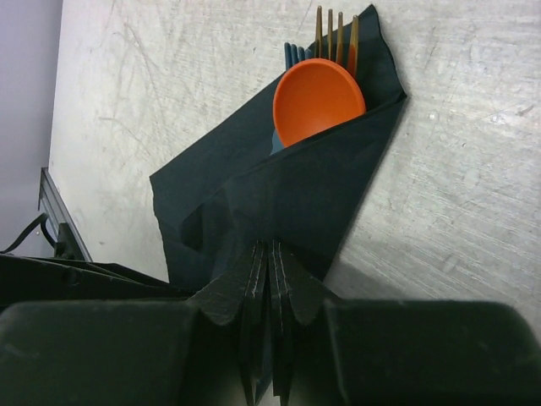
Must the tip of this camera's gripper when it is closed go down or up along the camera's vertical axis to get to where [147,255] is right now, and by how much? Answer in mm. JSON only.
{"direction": "down", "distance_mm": 27}

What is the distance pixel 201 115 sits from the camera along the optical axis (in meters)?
0.222

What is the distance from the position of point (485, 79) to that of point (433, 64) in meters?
0.018

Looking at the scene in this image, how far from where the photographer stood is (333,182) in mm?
136

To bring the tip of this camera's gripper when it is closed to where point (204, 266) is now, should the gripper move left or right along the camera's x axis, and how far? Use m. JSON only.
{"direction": "left", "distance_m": 0.038}

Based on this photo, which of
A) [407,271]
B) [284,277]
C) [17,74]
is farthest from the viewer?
[17,74]

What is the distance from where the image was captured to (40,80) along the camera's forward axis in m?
0.567

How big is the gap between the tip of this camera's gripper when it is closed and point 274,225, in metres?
0.010

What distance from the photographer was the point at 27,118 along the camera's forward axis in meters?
0.579

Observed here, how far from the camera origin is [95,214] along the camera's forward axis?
39.6 cm

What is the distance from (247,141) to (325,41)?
66 millimetres

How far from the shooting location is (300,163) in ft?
0.465

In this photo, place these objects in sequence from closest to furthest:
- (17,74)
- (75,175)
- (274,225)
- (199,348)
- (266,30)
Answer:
1. (199,348)
2. (274,225)
3. (266,30)
4. (75,175)
5. (17,74)

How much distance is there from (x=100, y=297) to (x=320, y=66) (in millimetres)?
150

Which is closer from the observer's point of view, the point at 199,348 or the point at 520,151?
the point at 199,348

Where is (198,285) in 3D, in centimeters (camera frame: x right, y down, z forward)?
(-4.6, 5.4, 21.7)

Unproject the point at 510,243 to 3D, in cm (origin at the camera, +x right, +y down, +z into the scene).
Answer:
(7.2, 1.2, 9.8)

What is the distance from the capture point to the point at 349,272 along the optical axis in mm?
139

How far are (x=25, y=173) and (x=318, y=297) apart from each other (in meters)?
0.715

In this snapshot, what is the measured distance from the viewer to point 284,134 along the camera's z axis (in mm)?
147

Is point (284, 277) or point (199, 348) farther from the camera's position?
point (284, 277)

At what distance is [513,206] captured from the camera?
9.8cm

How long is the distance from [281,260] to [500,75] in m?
0.089

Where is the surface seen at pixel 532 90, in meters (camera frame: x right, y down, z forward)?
(0.076, -0.032, 0.094)

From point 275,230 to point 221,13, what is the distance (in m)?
0.145

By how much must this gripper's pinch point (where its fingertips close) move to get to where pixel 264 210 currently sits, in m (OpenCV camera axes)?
(0.001, -0.015, 0.005)

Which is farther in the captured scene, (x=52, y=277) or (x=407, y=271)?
(x=52, y=277)
